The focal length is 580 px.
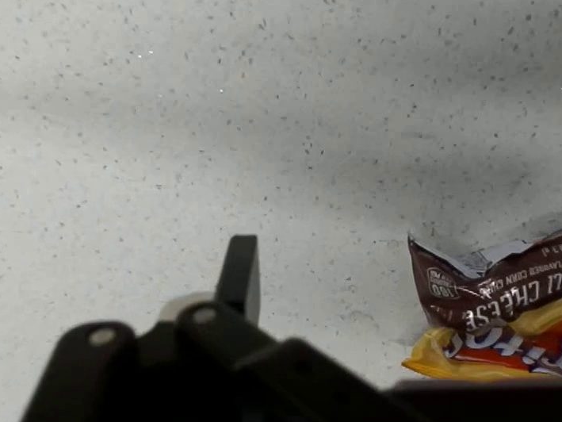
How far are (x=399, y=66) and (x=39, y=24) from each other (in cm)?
19.1

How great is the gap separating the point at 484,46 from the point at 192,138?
0.161 meters

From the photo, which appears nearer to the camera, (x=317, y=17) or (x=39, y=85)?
(x=317, y=17)

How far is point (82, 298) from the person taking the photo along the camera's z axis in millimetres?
398

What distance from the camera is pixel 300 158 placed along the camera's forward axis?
32.2cm

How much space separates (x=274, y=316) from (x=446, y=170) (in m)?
0.145

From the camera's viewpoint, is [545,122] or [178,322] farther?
[545,122]

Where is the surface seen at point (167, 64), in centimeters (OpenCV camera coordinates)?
(-6.0, -7.8, 30.9)

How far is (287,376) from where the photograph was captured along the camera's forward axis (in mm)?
90

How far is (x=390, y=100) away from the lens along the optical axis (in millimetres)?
297

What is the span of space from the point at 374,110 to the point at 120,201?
0.531ft

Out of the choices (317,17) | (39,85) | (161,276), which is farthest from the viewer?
(161,276)

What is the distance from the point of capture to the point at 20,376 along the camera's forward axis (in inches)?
17.59

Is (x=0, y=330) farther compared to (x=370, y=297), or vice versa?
(x=0, y=330)

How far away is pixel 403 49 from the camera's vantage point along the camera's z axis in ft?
0.931

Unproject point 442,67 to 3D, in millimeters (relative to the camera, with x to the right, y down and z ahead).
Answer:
(81, -71, 285)

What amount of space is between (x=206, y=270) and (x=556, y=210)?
0.208m

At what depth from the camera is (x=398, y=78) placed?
0.291 meters

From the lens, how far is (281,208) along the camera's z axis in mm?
338

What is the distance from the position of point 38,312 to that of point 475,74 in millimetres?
325

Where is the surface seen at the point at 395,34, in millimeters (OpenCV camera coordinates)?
(56, -87, 281)

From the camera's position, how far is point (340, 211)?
33.3 centimetres

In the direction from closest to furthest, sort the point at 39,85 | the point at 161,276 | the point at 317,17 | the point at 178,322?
the point at 178,322 < the point at 317,17 < the point at 39,85 < the point at 161,276
